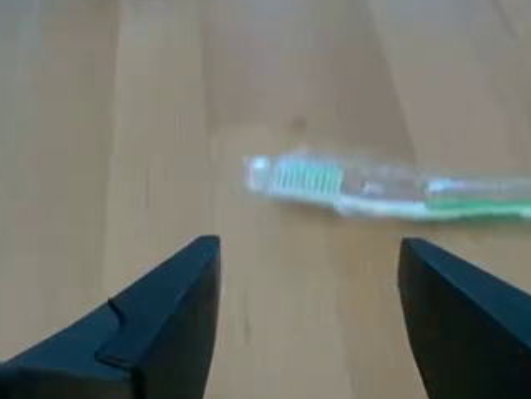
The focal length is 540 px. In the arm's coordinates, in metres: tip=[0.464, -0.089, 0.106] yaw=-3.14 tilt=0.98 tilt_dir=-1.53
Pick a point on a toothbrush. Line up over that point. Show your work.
Toothbrush: pixel (359, 188)
Where the gripper would land: (305, 390)
Gap right in the image ≈ 0.027 m
Gap up in the image ≈ 0.083 m
Image right, in the arm's axes = (cos(yaw), sin(yaw)) = (cos(-3.14), sin(-3.14)) = (-1.000, -0.002)
Image up, in the arm's axes = (-sin(yaw), cos(yaw)) = (0.002, -1.000)
Move = gap right × image right + gap up × image up = 0.027 × (-1.000, -0.002) + 0.083 × (0.002, -1.000) = (-0.027, -0.083) m
New position = tip + move = (0.464, -0.089) + (-0.027, -0.083) = (0.437, -0.172) m
Distance to move = √((-0.027)² + (-0.083)²) = 0.087 m
Lined up already (within 0.02 m)? 0.087 ≥ 0.02, so no
